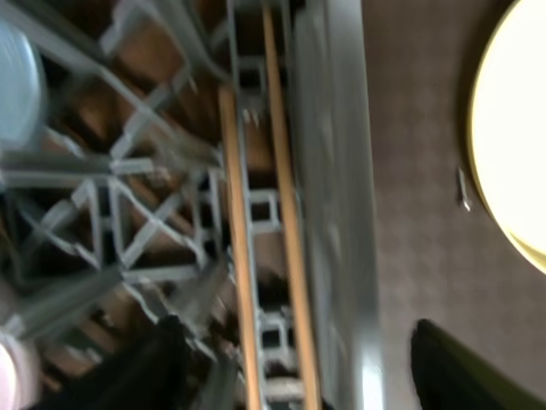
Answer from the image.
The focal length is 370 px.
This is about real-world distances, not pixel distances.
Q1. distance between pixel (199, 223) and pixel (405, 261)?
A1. ~11.6 cm

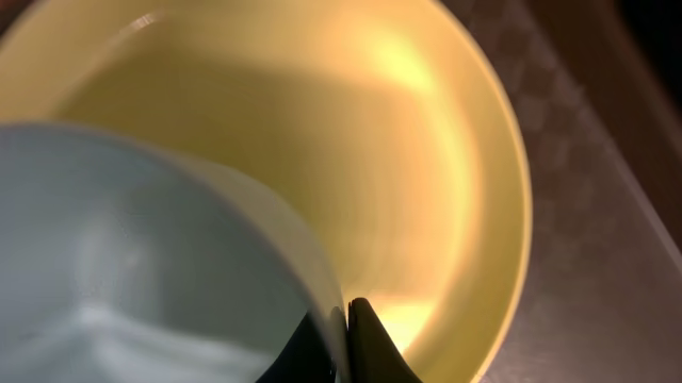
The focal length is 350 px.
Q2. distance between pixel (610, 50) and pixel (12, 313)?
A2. ~22.9 cm

